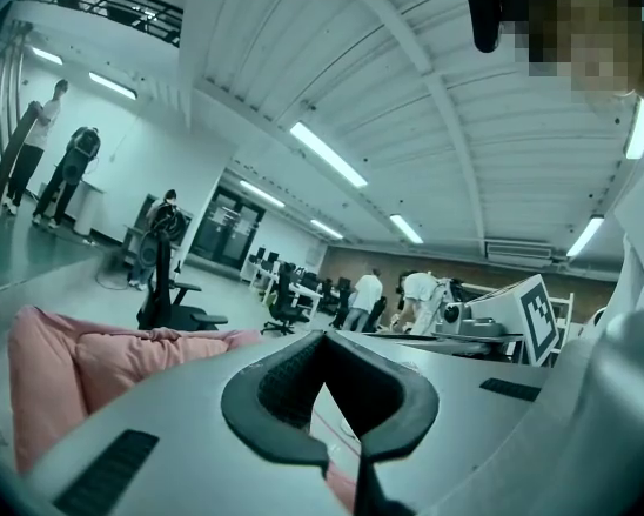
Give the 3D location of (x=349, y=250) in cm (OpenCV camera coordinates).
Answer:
(79.9, -20.0, 509.5)

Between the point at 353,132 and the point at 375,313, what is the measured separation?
2.932 metres

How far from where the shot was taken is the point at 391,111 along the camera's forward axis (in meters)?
1.405

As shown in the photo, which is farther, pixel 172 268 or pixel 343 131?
pixel 172 268

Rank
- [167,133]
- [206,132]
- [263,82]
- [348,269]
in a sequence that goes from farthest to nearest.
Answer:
[348,269], [206,132], [167,133], [263,82]

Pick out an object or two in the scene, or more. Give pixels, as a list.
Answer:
- distance [69,169]
- armchair [93,362]

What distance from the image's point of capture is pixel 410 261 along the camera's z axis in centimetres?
427.3

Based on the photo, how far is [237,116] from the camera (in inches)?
72.15

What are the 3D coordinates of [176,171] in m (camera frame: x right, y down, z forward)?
(-2.491, -1.451, 2.317)

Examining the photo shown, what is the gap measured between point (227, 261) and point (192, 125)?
3.390 m

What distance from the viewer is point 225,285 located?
387.9cm

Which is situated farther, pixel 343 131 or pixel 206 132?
pixel 206 132

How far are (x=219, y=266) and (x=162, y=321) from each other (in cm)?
416.7

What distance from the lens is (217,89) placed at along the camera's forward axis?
59.56 inches

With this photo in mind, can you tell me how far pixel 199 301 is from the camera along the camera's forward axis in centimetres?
247.7

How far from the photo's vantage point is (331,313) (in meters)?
4.993

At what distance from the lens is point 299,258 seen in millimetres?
4836

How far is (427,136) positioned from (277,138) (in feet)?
6.303
